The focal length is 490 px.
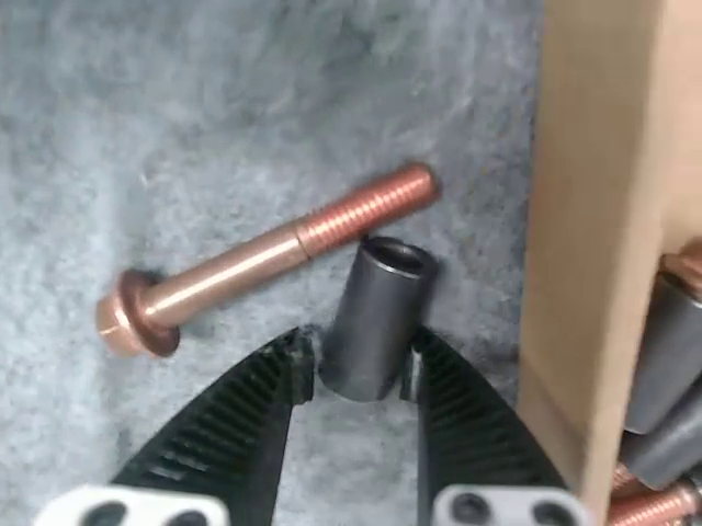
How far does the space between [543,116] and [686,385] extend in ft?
0.237

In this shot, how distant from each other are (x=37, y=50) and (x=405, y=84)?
75 mm

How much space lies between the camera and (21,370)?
0.125 meters

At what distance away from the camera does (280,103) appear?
0.106m

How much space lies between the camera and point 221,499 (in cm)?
7.8

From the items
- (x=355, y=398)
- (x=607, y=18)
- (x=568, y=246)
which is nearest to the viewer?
(x=607, y=18)

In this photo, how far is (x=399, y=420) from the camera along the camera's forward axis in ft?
0.455

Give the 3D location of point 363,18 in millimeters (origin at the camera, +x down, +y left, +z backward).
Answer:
(-50, 0, -101)

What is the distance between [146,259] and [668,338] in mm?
122

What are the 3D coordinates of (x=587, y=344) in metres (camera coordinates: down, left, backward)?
(0.015, -0.042, -0.091)

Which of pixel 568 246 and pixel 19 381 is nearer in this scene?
pixel 568 246

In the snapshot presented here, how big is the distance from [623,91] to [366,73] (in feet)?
0.168

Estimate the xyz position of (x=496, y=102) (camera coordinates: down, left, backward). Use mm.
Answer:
(-36, -30, -109)

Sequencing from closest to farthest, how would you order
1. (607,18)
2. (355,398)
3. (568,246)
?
(607,18), (568,246), (355,398)

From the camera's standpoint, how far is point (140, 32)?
0.099m

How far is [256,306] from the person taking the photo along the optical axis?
124 millimetres

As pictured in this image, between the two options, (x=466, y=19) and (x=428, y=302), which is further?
(x=428, y=302)

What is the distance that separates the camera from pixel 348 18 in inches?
3.98

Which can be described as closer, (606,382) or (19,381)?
(606,382)

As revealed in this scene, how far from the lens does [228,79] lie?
0.341 ft

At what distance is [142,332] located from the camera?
0.109 meters

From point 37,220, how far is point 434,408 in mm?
96

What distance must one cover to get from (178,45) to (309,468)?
0.114 meters
